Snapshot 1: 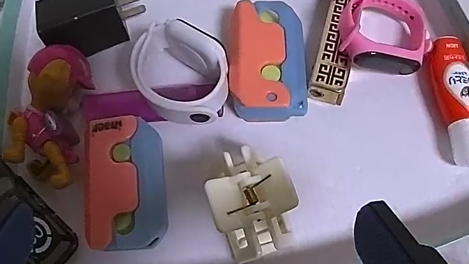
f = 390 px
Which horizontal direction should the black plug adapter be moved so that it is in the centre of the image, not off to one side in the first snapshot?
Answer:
right
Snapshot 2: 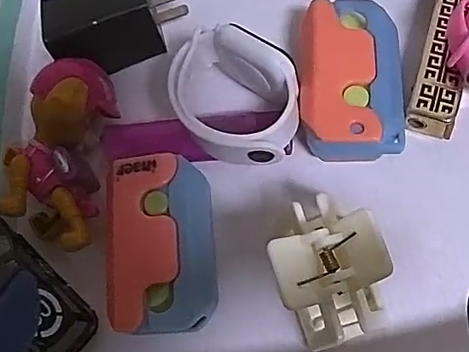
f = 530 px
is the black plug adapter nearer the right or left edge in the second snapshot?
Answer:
left
